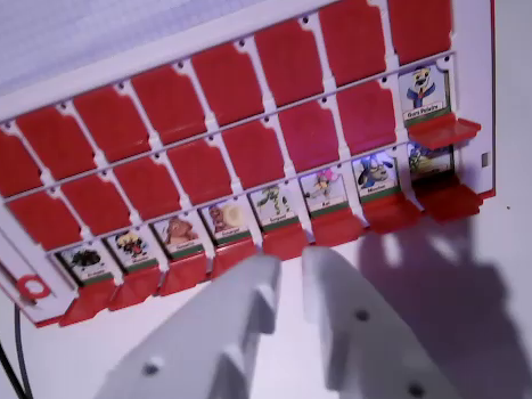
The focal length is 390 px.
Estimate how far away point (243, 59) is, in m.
0.186
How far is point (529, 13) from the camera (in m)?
0.258
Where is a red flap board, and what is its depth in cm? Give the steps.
Location: (234, 84)
Opposite edges: (215, 47), (243, 118)
Size in pixels = sqrt((243 - 215)^2 + (118 - 47)^2) = 76 px
True size ≈ 3.5 cm
Depth = focal length * true size / size in pixels = 390 * 3.5 / 76 = 18.0 cm
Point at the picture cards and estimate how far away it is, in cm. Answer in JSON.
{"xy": [277, 203], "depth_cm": 23.8}
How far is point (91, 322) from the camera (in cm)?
27.0
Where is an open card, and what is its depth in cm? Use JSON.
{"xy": [425, 91], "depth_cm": 20.7}
